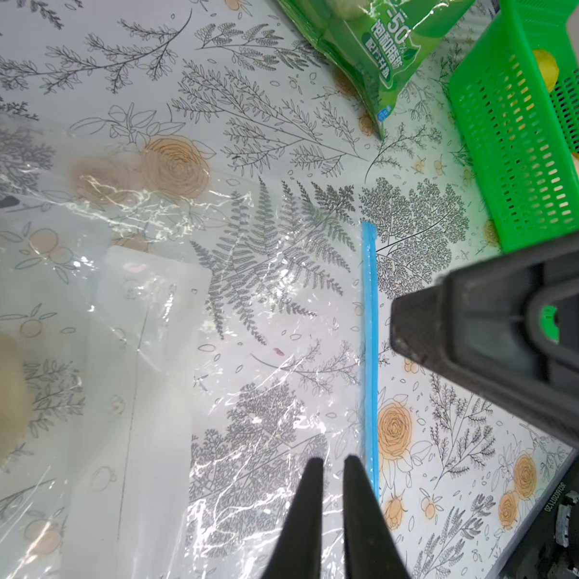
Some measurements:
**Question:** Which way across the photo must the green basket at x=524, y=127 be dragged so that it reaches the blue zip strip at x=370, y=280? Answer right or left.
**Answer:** left

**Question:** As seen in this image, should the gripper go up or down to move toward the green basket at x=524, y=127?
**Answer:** up

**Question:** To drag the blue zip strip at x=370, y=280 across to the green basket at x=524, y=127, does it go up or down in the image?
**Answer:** up

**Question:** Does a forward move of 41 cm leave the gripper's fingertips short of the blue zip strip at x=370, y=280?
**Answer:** No.

